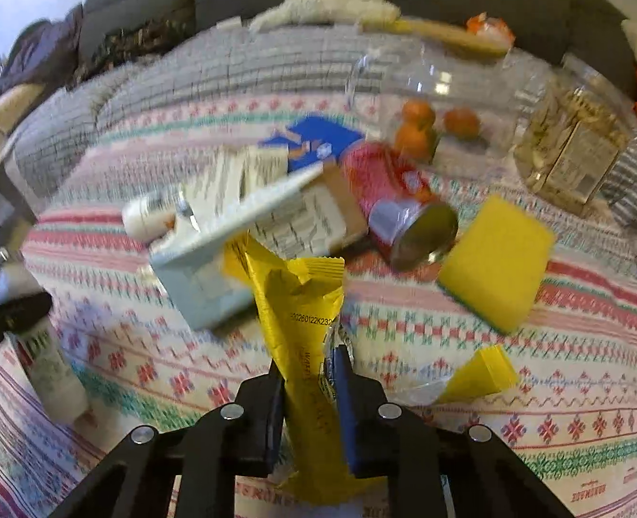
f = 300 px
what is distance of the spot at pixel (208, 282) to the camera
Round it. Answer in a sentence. The z-distance from the camera to the spot at pixel (208, 282) is 0.15 m.
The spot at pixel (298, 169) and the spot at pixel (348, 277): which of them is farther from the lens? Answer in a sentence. Checking the spot at pixel (298, 169) against the spot at pixel (348, 277), the farther from the camera turns out to be the spot at pixel (298, 169).
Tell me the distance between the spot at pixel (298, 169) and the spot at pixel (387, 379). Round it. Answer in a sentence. The Euclidean distance from the spot at pixel (298, 169) to the spot at pixel (387, 379) measures 0.17 m.
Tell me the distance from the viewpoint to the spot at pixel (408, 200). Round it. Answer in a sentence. The photo places the spot at pixel (408, 200) at a depth of 0.18 m.
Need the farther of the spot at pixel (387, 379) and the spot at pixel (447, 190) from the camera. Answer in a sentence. Depth comparison of the spot at pixel (387, 379) and the spot at pixel (447, 190): the farther is the spot at pixel (447, 190).
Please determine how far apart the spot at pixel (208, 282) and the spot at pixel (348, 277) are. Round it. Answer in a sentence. Taking depth into account, the spot at pixel (208, 282) and the spot at pixel (348, 277) are 0.09 m apart.
